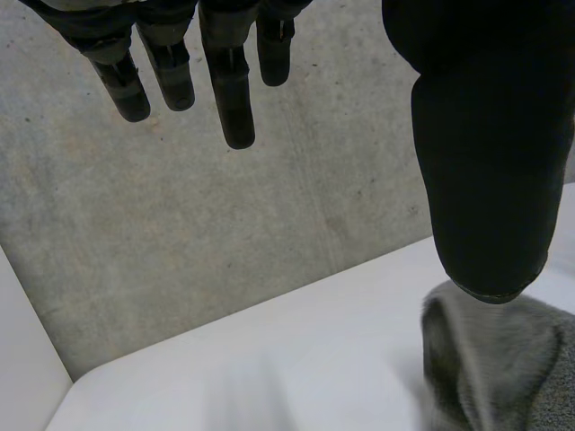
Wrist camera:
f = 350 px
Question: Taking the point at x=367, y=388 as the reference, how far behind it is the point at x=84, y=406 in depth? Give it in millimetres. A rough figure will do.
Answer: 133 mm.

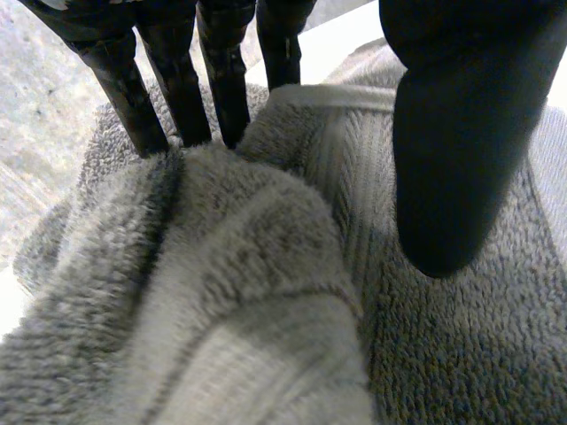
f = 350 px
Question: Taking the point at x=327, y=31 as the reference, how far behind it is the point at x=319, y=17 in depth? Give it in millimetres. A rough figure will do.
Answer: 280 mm.

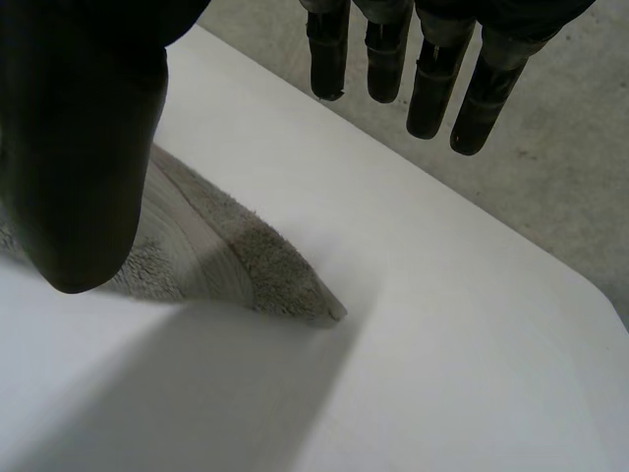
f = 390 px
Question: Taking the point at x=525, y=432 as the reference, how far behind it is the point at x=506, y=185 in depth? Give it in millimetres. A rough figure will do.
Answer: 369 mm.

